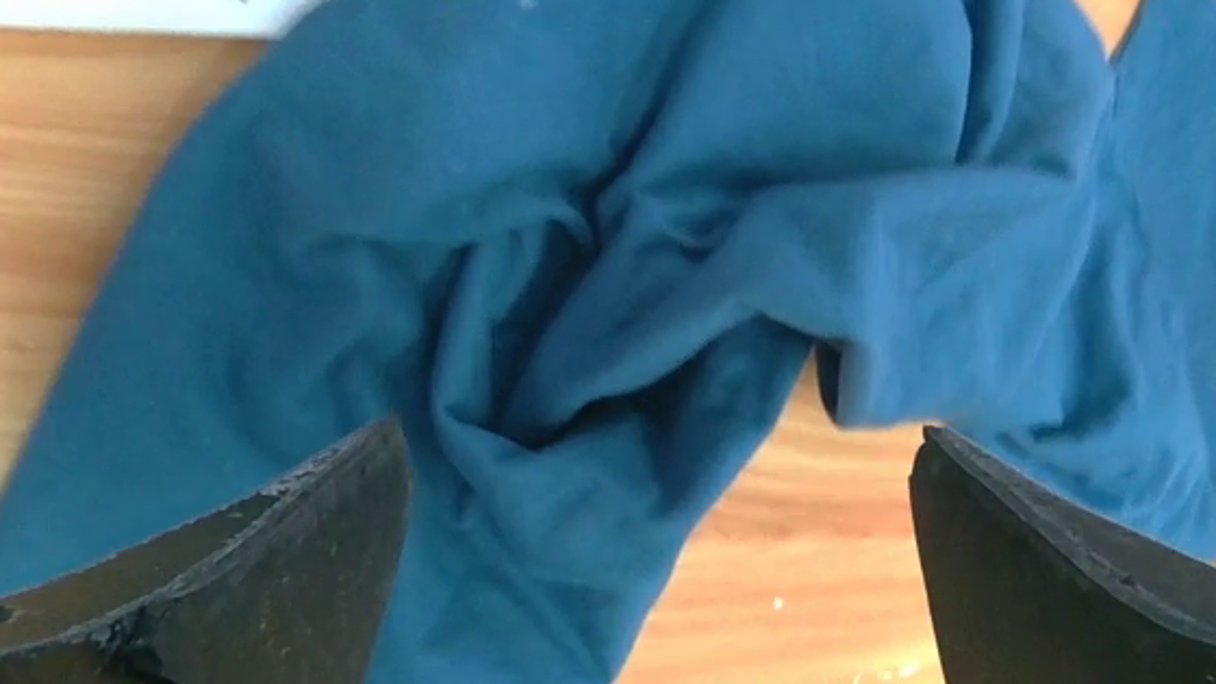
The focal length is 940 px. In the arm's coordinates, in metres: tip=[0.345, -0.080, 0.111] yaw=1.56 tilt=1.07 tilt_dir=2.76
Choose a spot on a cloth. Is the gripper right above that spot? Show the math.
Cloth: at (711, 127)
Where the gripper would land: (478, 424)
Gap right in the picture: about 0.051 m
Gap up in the picture: about 0.072 m
Picture right, in the arm's axes = (cos(yaw), sin(yaw)) = (cos(1.56), sin(1.56)) = (0.011, 1.000)
Picture up, in the arm's axes = (-sin(yaw), cos(yaw)) = (-1.000, 0.011)
Move = gap right * picture right + gap up * picture up = 0.051 * (0.011, 1.000) + 0.072 * (-1.000, 0.011) = (-0.071, 0.052) m
New position = tip + move = (0.345, -0.080) + (-0.071, 0.052) = (0.274, -0.028) m
Distance to move = sqrt((-0.071)^2 + 0.052^2) = 0.088 m
Lined up (within 0.02 m)? 0.088 >= 0.02, so no
